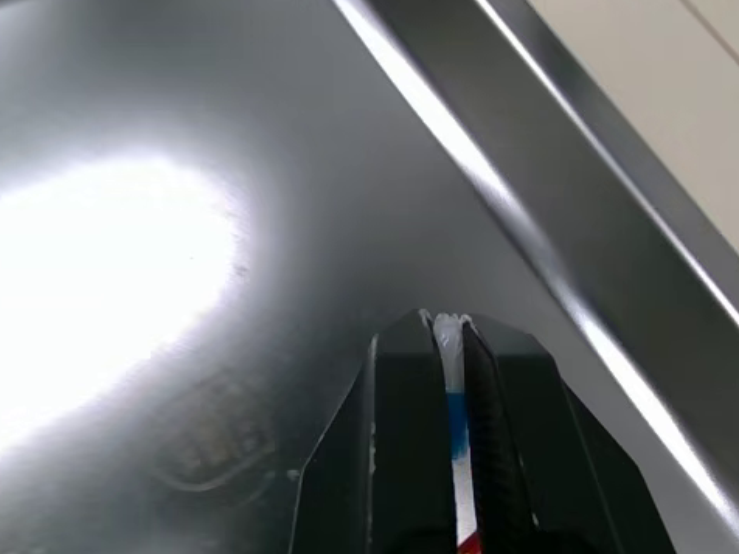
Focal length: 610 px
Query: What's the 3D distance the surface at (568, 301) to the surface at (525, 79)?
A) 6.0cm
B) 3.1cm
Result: A) 6.0cm
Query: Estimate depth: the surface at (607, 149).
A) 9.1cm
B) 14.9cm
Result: B) 14.9cm
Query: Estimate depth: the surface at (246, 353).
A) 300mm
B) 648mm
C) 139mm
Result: C) 139mm
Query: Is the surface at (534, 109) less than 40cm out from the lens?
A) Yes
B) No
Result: A) Yes
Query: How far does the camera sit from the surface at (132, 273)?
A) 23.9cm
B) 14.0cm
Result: B) 14.0cm
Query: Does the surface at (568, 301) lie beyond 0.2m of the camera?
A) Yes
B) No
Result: B) No
